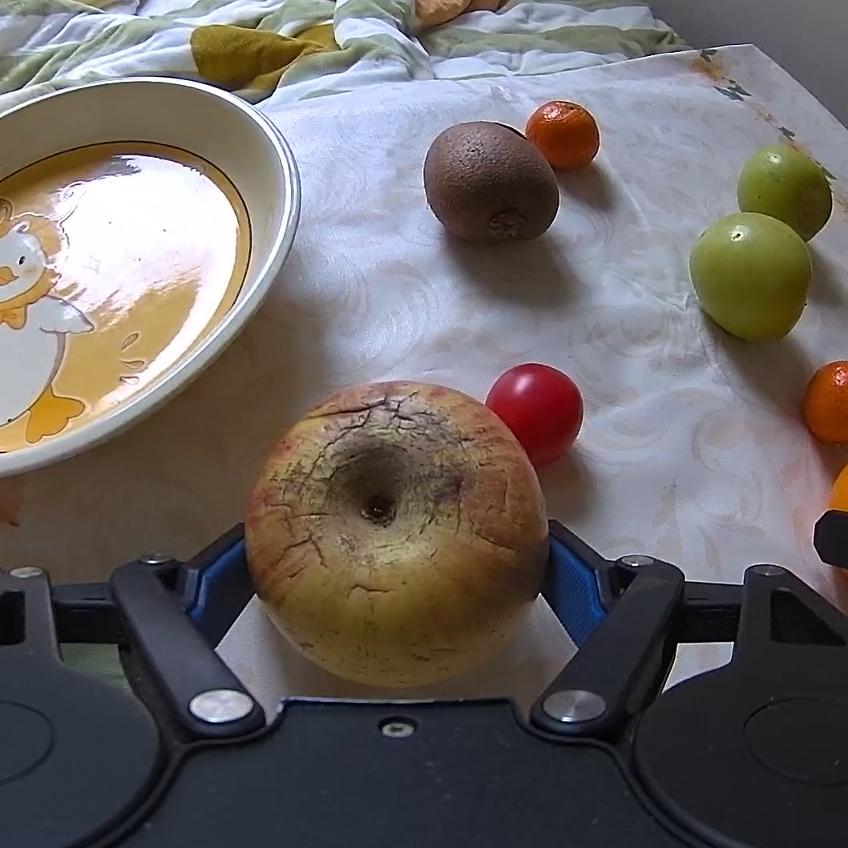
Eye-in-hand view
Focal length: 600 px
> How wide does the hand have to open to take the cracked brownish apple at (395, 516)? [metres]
Around 0.06 m
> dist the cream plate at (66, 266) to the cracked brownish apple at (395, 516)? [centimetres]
Around 17 cm
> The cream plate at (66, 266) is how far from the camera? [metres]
Around 0.20 m
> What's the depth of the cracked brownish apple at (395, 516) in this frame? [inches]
Around 4 in
